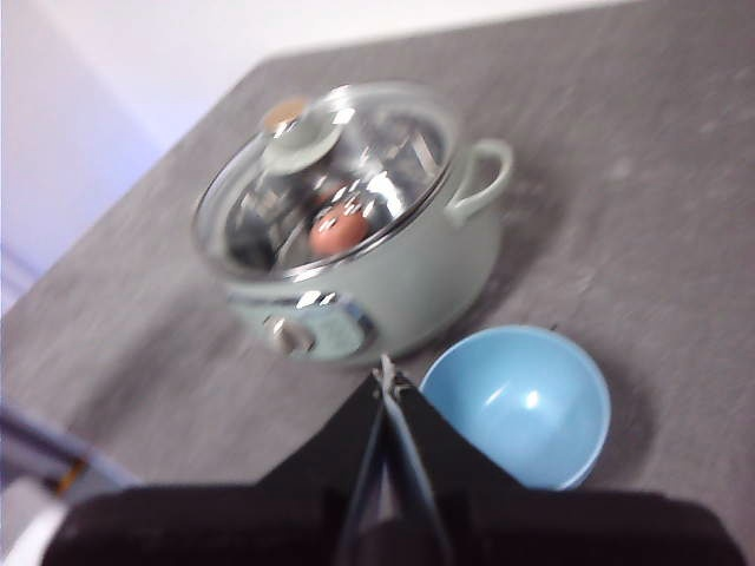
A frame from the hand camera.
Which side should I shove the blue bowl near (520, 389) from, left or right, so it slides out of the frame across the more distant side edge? Right
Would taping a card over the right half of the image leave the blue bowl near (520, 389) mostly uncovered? No
